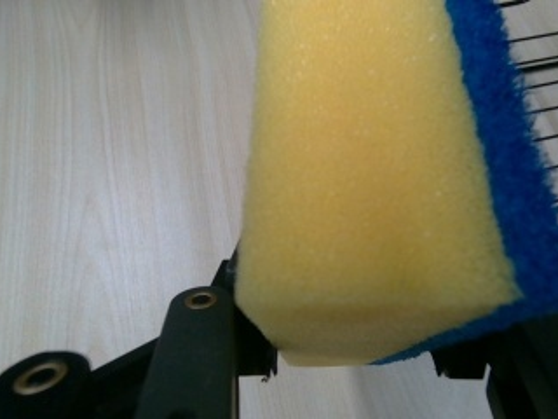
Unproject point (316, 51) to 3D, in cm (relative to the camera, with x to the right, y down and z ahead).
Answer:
(0.6, -2.6, 6.1)

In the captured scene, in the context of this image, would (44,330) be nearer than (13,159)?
Yes

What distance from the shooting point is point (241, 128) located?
252mm

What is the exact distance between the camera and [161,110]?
261 mm

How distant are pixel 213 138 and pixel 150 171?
4.4cm

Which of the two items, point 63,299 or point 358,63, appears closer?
point 358,63

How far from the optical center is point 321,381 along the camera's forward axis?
18.9 cm

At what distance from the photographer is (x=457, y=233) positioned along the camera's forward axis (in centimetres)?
5.0

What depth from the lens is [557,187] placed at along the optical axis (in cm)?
22.4

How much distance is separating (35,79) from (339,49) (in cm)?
28.5

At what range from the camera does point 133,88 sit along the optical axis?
269 mm

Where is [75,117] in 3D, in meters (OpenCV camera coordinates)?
(-0.134, -0.061, 0.260)

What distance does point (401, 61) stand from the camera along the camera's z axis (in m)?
0.06

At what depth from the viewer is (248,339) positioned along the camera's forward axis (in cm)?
7.6

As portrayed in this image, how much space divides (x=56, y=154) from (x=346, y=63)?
0.24 meters

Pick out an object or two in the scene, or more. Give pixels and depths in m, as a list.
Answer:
- sponge (375,175): 0.054 m

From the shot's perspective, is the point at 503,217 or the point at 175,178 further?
the point at 175,178

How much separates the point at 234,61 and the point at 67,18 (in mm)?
136
